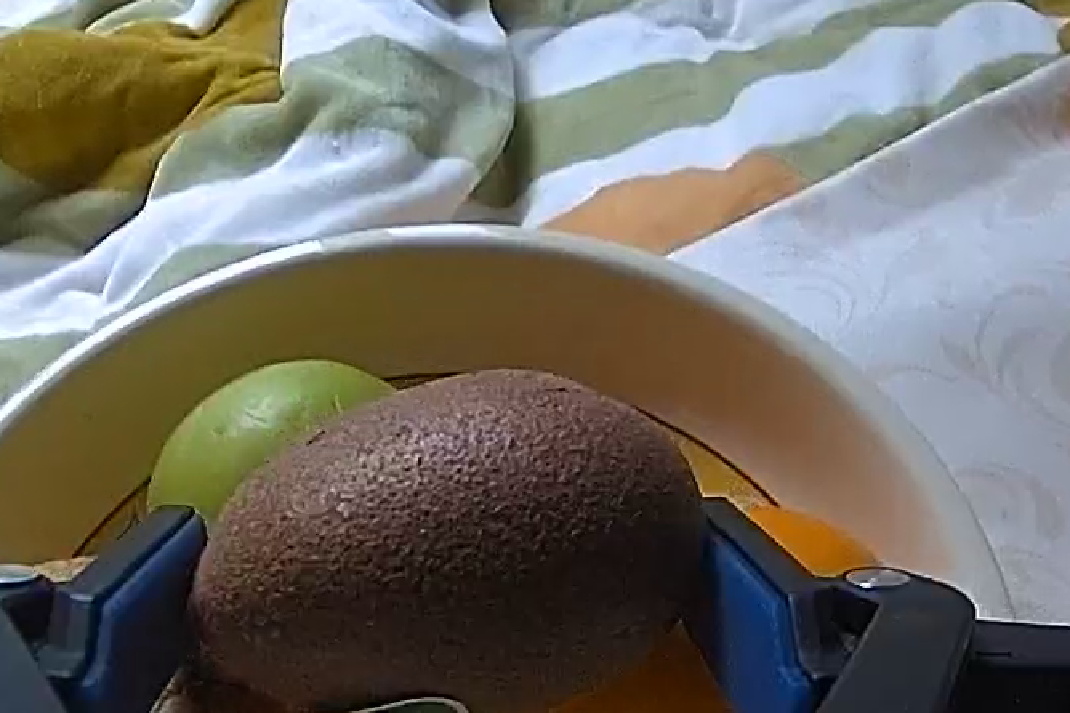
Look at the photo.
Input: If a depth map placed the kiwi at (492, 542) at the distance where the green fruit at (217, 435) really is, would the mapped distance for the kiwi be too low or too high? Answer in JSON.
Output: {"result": "too high"}
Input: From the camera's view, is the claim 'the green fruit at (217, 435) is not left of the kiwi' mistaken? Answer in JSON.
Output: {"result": "yes"}
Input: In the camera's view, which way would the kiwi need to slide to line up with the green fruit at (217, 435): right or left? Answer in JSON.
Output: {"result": "left"}
